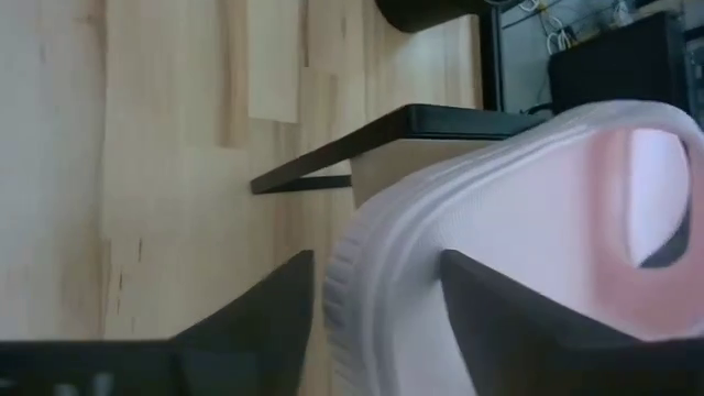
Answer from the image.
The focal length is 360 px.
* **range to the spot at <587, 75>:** 190 cm
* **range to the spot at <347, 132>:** 33 cm
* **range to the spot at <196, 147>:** 26 cm
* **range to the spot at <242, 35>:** 28 cm
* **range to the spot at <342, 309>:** 10 cm
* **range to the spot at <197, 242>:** 25 cm
